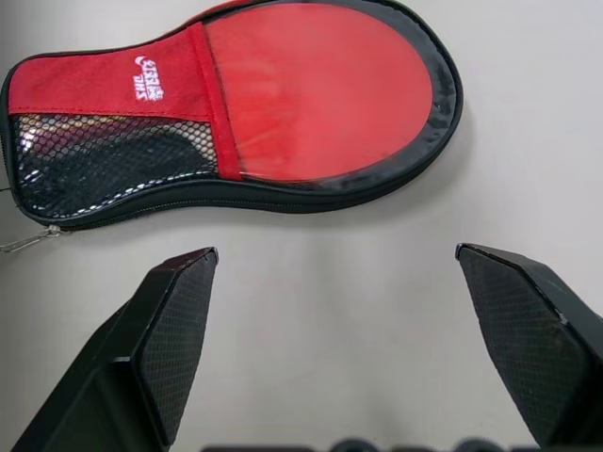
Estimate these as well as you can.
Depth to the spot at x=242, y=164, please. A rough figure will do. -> 9 inches
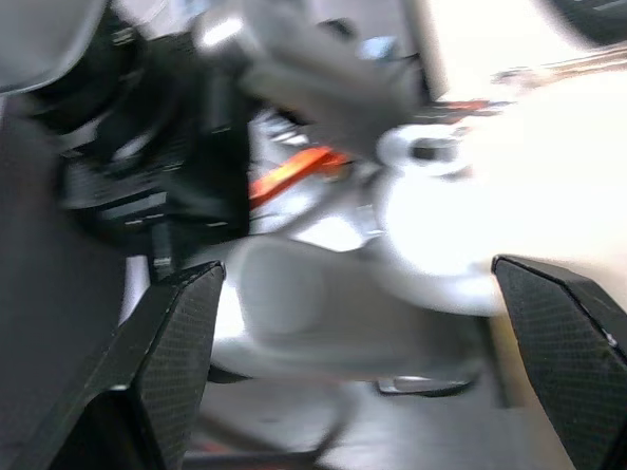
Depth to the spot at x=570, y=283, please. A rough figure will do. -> 3 inches
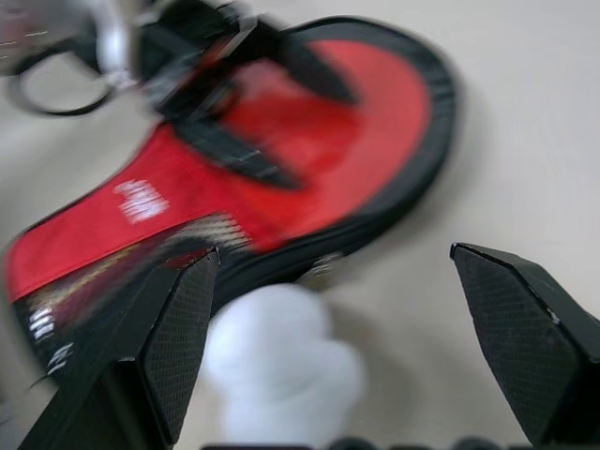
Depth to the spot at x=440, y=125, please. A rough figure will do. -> 8 inches
